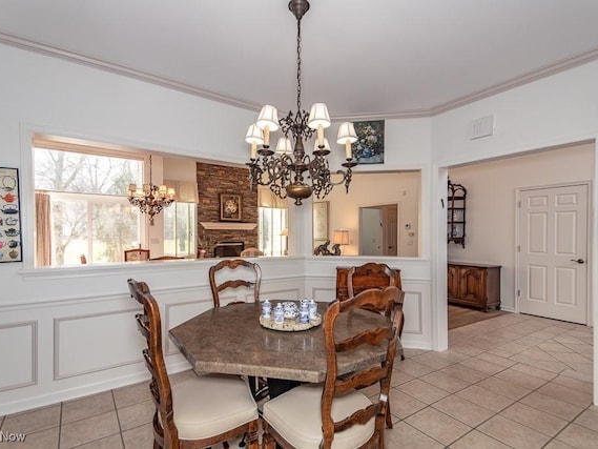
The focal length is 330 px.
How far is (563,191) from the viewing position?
4807 millimetres

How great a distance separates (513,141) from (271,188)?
230 centimetres

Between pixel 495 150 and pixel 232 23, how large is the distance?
8.38 ft

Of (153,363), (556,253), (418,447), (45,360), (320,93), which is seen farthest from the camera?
(556,253)

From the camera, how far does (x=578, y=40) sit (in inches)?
91.7

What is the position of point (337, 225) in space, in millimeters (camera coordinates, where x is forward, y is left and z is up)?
(8307, -981, -26)

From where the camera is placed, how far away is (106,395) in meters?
2.65

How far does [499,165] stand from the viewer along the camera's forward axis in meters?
5.55

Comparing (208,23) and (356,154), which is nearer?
(208,23)

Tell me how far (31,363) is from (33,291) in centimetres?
52

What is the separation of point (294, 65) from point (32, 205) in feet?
7.56

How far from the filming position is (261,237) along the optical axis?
9.01 m

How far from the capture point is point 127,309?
2.85 metres

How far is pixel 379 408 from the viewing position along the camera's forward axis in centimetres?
154

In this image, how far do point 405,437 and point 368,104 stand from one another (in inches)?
118

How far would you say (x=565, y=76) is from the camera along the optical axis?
2650 mm

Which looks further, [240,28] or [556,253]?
[556,253]

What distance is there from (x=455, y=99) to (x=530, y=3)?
4.68ft

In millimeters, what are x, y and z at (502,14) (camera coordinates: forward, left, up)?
(2046, -1274, 1313)

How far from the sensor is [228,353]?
5.13 feet

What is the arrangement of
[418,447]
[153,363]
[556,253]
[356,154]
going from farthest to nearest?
[556,253]
[356,154]
[418,447]
[153,363]

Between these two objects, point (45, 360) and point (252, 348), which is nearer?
point (252, 348)

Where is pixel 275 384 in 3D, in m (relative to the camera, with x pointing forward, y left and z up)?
(2.07, 0.14, -1.00)
